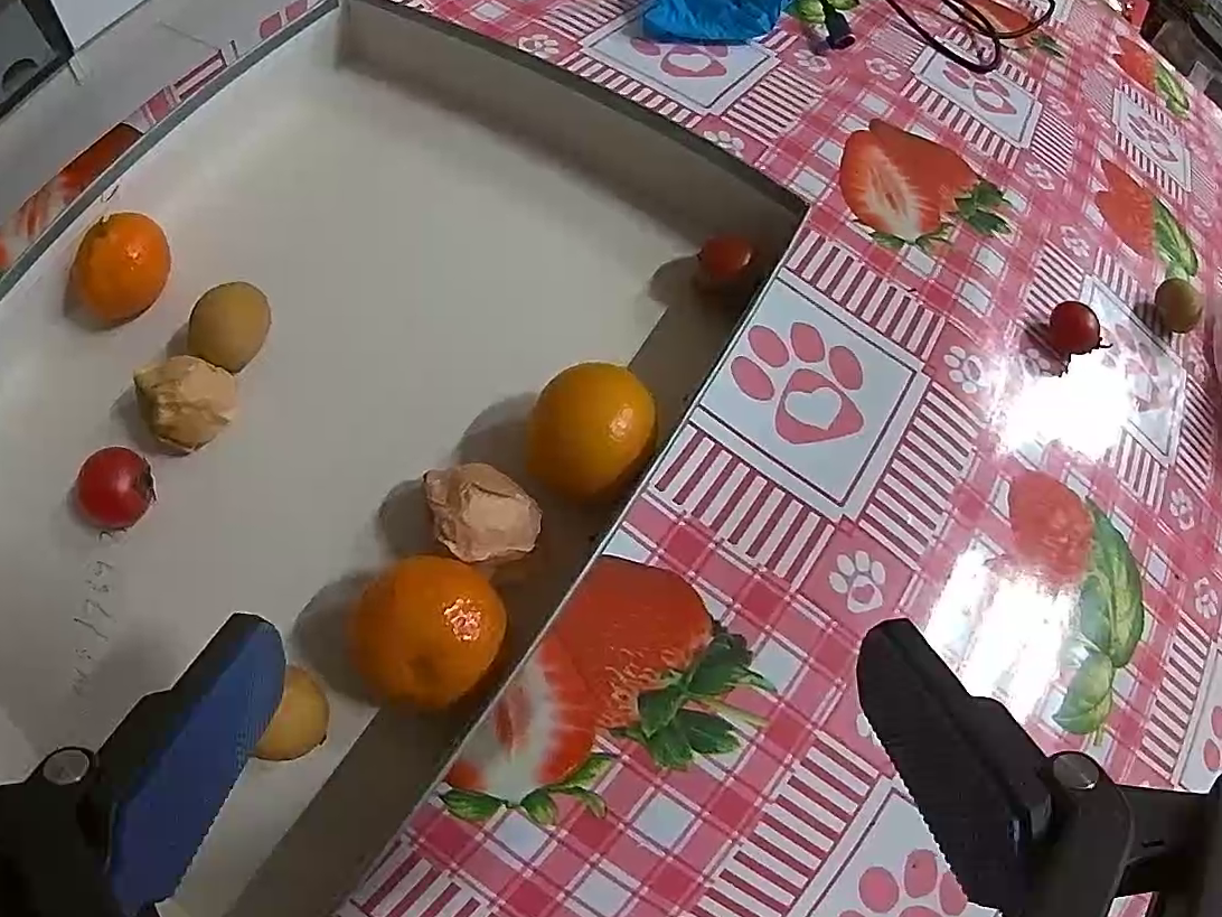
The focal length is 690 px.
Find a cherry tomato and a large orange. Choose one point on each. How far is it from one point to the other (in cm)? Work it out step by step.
Cherry tomato: at (114, 487), depth: about 16.1 cm
Large orange: at (425, 628), depth: about 14.3 cm
Gap in the image plane: about 9.8 cm
Depth gap = 16.1 - 14.3 = 1.8 cm
Distance = sqrt(gap in the image plane^2 + depth gap^2) = sqrt(9.8^2 + 1.8^2) = 10.0 cm
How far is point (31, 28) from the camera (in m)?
0.88
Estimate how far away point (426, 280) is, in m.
0.22
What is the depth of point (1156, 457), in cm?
21.2
